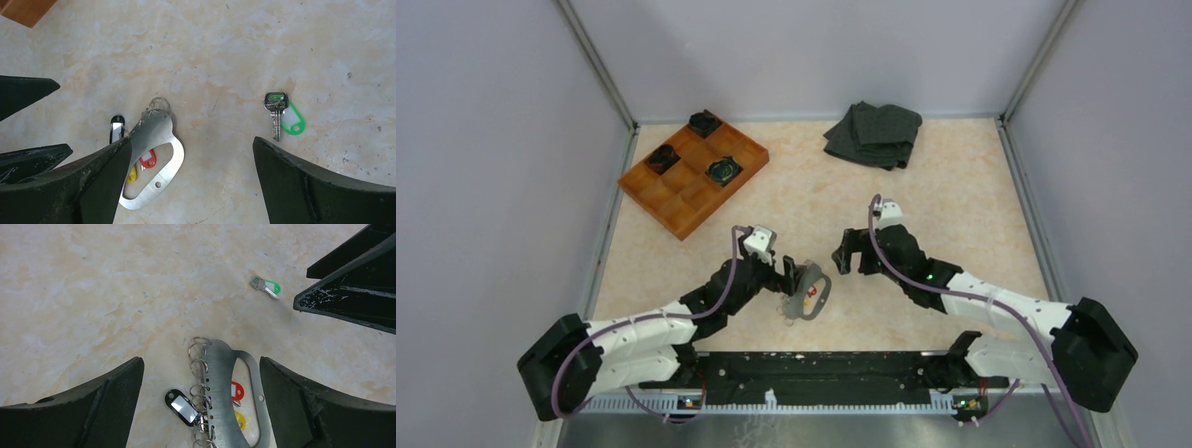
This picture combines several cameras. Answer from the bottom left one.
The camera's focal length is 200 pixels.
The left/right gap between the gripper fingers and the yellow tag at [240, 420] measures 45 millimeters right.
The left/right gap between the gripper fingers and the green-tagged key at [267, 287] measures 104 millimeters right.
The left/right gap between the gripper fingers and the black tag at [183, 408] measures 20 millimeters left.
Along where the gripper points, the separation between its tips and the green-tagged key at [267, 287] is 185 millimeters.
